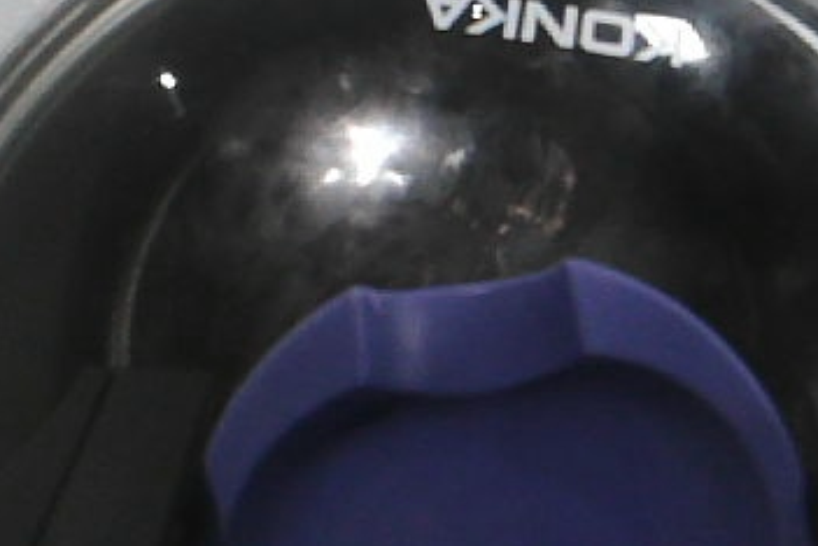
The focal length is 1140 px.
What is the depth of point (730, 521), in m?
0.095
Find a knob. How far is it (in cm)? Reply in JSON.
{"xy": [504, 533], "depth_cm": 9.6}
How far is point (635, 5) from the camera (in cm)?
18.9
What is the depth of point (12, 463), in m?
0.088
